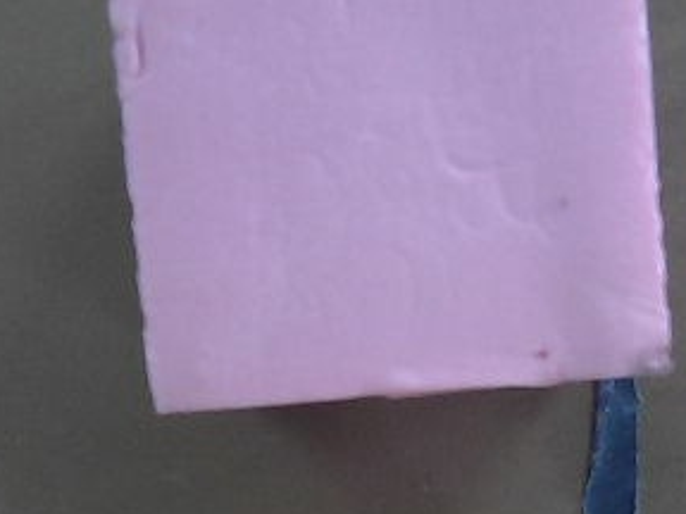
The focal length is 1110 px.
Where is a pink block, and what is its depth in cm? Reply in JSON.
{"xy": [382, 84], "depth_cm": 13.0}
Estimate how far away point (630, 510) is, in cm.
19.3
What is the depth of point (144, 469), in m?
0.19
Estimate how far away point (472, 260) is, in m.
0.13
